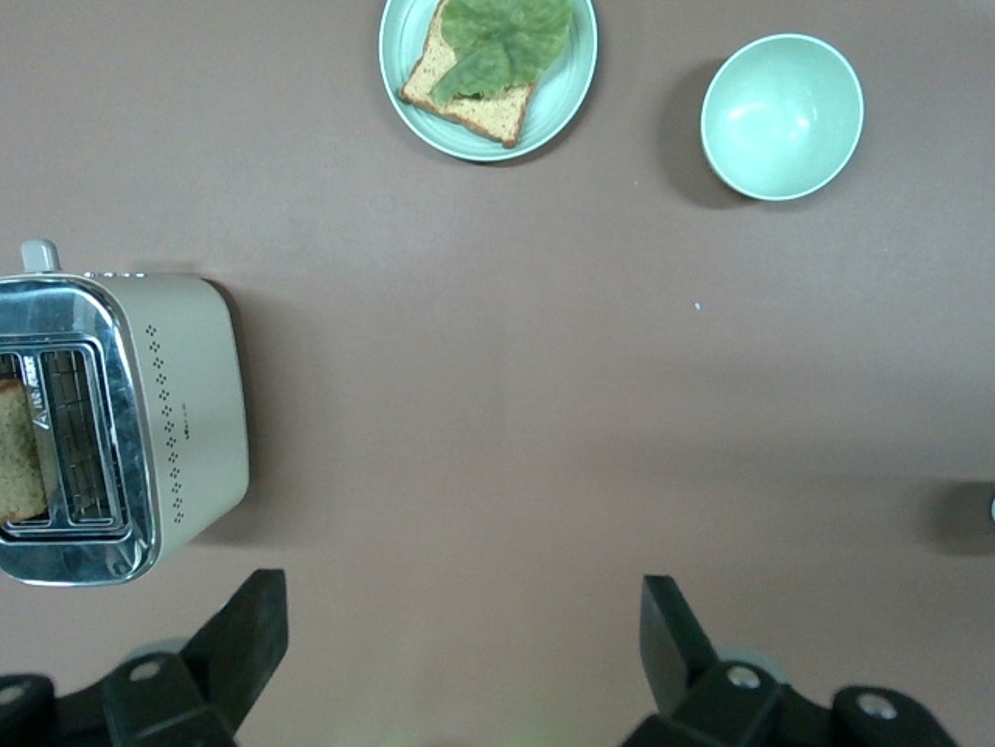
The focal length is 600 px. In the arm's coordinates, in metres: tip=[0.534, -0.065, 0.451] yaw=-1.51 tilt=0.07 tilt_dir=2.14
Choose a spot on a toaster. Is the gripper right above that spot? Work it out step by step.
Toaster: at (122, 358)
Going straight down, the gripper lands at: (521, 385)
Offset right in the image ≈ -0.299 m
Offset up in the image ≈ 0.047 m
Image right, in the arm's axes = (cos(yaw), sin(yaw)) = (cos(-1.51), sin(-1.51)) = (0.061, -0.998)
Image up, in the arm's axes = (-sin(yaw), cos(yaw)) = (0.998, 0.061)
Move = offset right × image right + offset up × image up = -0.299 × (0.061, -0.998) + 0.047 × (0.998, 0.061) = (0.029, 0.301) m
Target = tip + move = (0.534, -0.065) + (0.029, 0.301) = (0.563, 0.236) m
Length of the move = √(0.029² + 0.301²) = 0.302 m
Lined up (within 0.02 m)? 0.302 ≥ 0.02, so no
